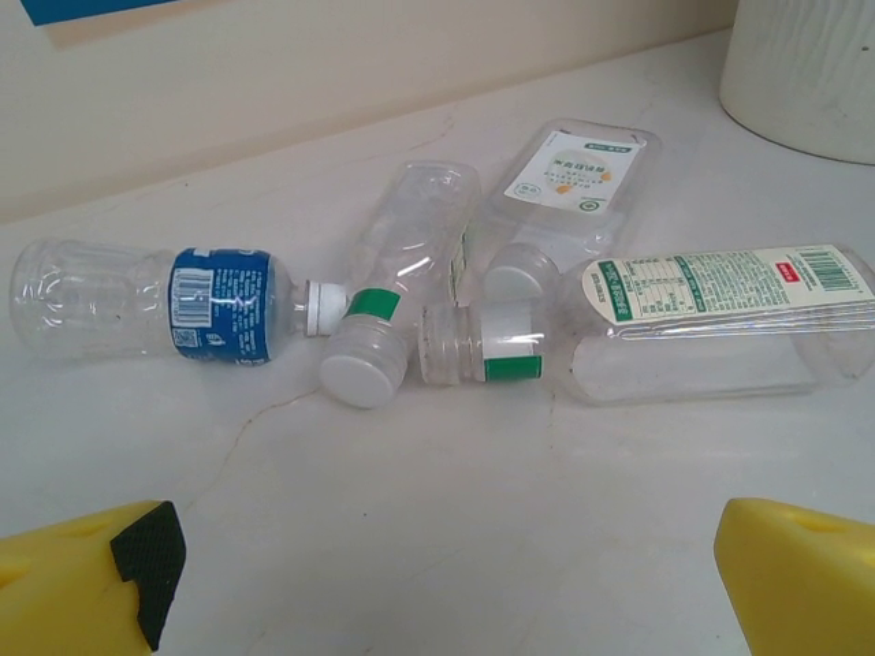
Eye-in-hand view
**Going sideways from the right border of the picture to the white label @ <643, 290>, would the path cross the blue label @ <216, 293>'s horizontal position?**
no

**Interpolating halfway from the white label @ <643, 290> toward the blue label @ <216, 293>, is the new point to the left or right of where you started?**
left

